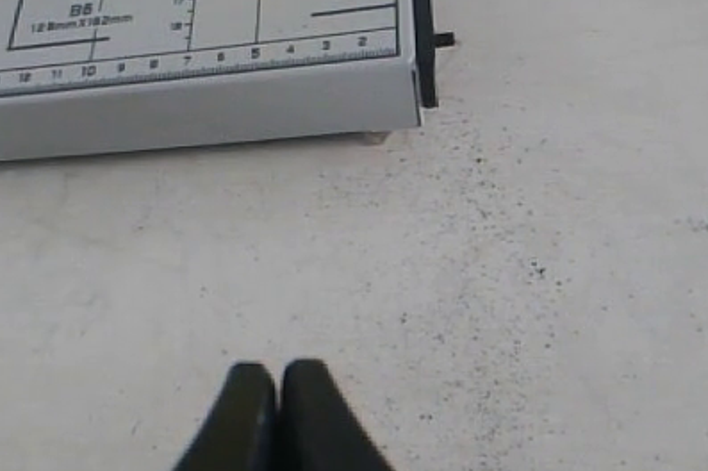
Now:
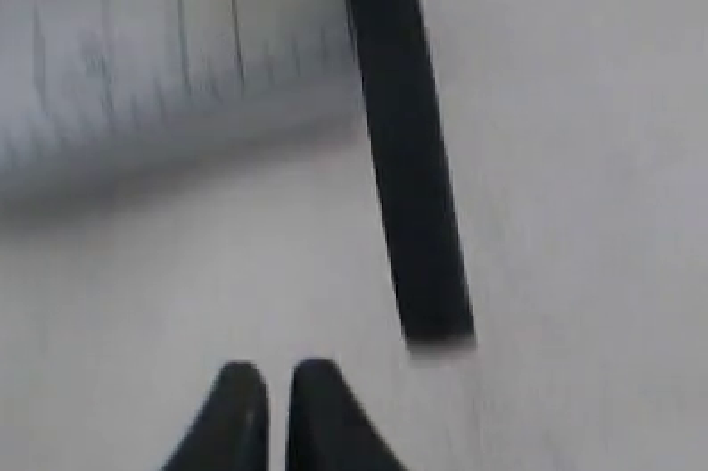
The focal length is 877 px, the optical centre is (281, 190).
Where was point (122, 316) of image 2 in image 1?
[78, 405]
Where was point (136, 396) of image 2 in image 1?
out of view
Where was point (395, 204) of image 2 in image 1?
moved
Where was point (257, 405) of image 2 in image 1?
on the gripper
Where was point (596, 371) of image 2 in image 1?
out of view
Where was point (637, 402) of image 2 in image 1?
out of view
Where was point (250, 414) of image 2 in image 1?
on the gripper
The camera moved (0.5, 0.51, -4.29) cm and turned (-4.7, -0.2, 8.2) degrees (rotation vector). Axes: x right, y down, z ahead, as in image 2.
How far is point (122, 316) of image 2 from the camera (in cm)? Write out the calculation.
Match in image 1: (78, 405)
Lens distortion: small
With the camera's turn undone = (78, 405) rotated by (4.7, 0.2, -8.2) degrees = (112, 356)
Shift in y = 356 − 316 = 40 px
Pixels from centre = 356 − 190 = 166 px
Depth = (focal length × move down − pixels from centre × move ahead) ÷ shift = (877 × 0.51 − 166 × (-4.29)) ÷ 40 = (447.27 − (-712.14)) ÷ 40 = 1159.41 ÷ 40 = 29.0 cm
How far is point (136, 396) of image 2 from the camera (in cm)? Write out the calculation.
Match in image 1: out of view, so can't triangulate
Estimated depth ≈ 28.7 cm
